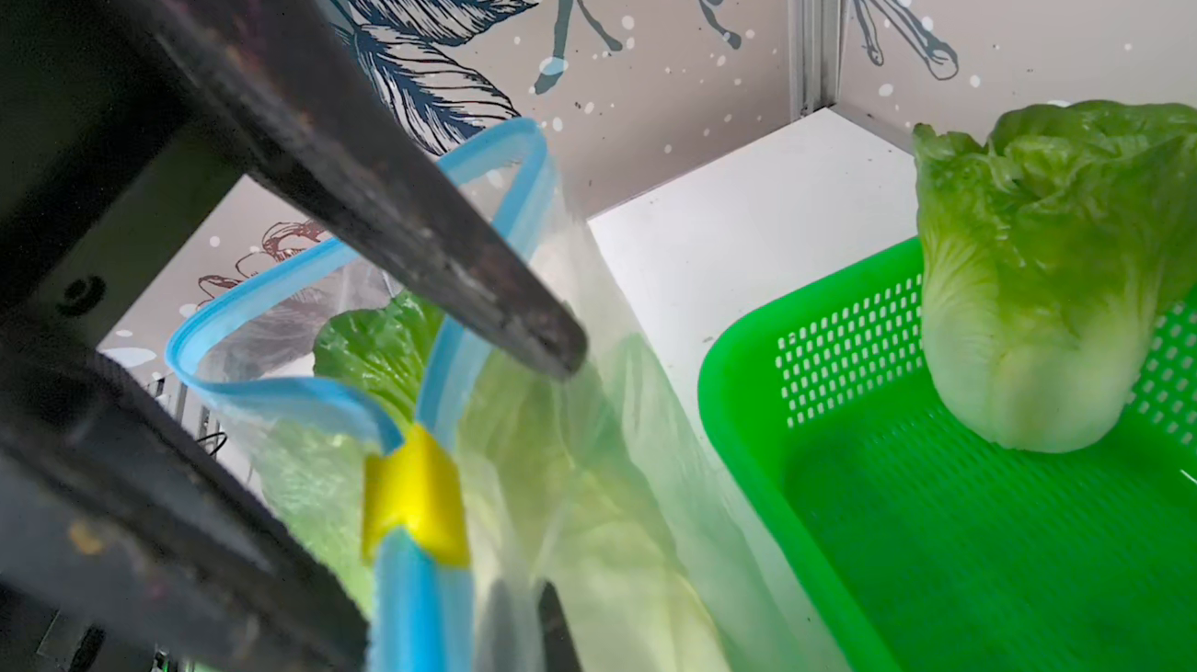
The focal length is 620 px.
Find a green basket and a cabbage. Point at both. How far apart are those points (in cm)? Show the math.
Green basket: pixel (1110, 622), depth ≈ 30.6 cm
Cabbage: pixel (1078, 221), depth ≈ 28.4 cm
Gap in the image plane ≈ 18.8 cm
Depth gap = 30.6 − 28.4 = 2.2 cm
Total distance = √(gap in the image plane² + depth gap²) = √(18.8² + 2.2²) = 18.9 cm
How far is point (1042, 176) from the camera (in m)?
0.30
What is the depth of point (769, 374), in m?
0.39
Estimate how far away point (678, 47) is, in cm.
67.3
